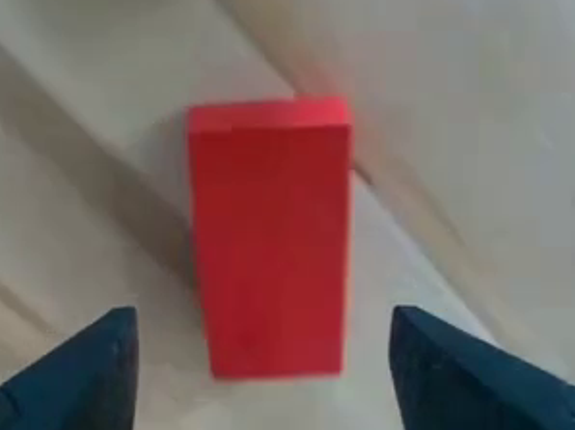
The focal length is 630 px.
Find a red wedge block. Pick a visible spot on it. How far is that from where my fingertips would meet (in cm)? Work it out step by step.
Where the fingertips would meet: pixel (275, 332), depth ≈ 10.9 cm
Red wedge block: pixel (271, 145), depth ≈ 11.5 cm
Forward = object depth - fingertip depth = 11.5 - 10.9 = 0.6 cm
Right of the fingertips ≈ 0.0 cm
Down from the fingertips ≈ -3.3 cm
Total distance = √(forward² + right² + down²) = √(0.6² + 0.0² + (-3.3)²) = 3.4 cm
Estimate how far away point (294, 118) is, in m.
0.117
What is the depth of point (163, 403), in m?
0.173
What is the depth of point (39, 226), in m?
0.146
